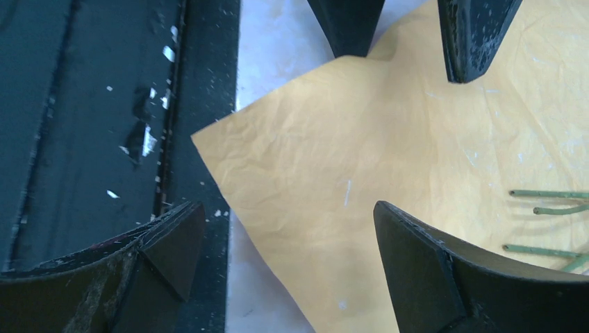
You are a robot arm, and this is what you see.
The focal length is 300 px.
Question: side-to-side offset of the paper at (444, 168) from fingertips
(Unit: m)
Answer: 0.12 to the right

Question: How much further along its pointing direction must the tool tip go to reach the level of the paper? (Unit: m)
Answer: 0.07

